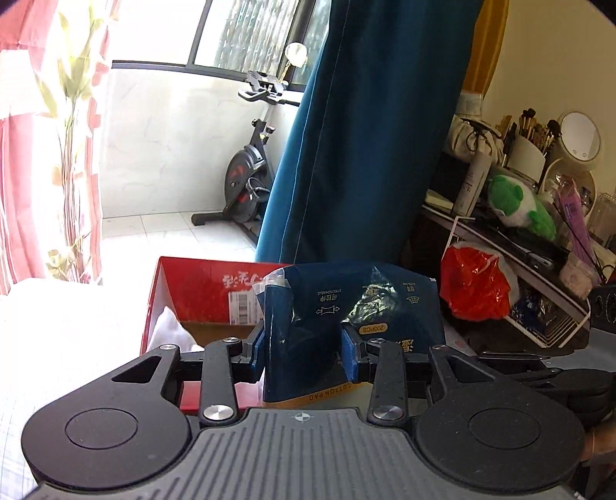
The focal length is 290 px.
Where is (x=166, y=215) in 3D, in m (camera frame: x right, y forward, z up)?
(-0.971, 1.866, 0.320)

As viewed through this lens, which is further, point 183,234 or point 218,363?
point 183,234

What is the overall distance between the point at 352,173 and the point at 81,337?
1.739ft

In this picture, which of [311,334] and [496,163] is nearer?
[311,334]

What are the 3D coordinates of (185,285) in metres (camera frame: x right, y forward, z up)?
(-0.167, 0.382, -0.035)

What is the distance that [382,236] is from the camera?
1.834ft

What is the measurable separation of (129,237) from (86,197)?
0.932 metres

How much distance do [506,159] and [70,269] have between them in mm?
1351

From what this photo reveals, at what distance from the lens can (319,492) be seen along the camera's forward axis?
38 mm

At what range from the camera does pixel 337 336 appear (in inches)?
5.91

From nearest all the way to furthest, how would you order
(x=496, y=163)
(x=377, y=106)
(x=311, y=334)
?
(x=311, y=334) → (x=377, y=106) → (x=496, y=163)

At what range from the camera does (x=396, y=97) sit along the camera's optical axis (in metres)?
0.413

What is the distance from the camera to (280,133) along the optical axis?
170.7 cm

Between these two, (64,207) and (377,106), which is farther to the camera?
(64,207)

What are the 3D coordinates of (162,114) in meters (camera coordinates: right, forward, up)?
(-0.905, 1.520, 0.941)

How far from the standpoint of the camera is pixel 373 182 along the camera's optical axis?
0.498 meters

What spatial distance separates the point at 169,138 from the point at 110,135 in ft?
1.349

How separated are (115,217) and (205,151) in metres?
0.784

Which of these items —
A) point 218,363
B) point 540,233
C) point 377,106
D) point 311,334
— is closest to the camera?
point 218,363

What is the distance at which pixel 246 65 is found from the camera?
1.770m

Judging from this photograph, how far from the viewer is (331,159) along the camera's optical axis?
47.0cm

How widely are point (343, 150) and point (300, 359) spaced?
1.354ft

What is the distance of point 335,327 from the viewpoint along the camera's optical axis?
151 millimetres
